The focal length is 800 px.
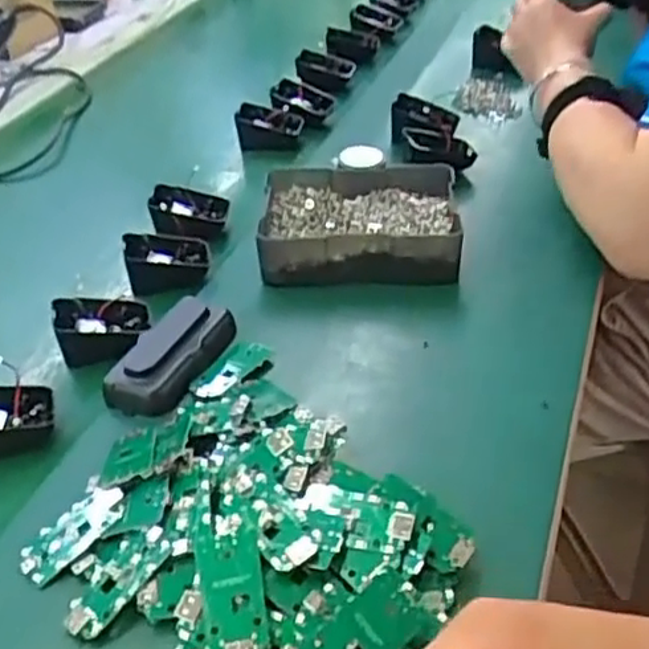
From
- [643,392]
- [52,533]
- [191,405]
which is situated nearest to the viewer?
[52,533]

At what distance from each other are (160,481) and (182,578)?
0.189 ft

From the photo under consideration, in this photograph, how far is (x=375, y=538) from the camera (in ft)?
1.357

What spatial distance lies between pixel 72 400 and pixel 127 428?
8.2 cm

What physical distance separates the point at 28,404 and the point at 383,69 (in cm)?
70.8

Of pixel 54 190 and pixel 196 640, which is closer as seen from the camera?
pixel 196 640

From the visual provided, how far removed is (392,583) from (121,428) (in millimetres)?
218

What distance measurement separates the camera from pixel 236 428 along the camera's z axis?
0.481 metres

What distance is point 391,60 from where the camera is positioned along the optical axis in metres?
1.081

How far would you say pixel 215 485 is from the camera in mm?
453

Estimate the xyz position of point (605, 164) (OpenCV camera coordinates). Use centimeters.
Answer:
(22.3, -12.7, 63.0)

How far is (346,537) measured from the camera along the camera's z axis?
0.416 meters

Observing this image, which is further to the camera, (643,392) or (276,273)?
(643,392)

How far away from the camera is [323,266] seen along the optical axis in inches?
24.88

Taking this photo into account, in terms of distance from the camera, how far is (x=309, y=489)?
1.432 ft

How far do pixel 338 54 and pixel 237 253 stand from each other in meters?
0.423

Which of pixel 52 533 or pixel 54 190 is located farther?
pixel 54 190

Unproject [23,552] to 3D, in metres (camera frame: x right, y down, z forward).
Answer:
(-0.168, 0.127, 0.446)

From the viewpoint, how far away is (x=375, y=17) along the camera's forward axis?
1132 mm

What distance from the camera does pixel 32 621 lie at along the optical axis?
0.414m

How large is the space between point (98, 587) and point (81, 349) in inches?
8.17

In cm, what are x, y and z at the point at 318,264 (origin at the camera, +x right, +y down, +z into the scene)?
(-0.5, -4.8, 62.9)

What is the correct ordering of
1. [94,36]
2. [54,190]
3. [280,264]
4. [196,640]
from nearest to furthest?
[196,640]
[280,264]
[54,190]
[94,36]
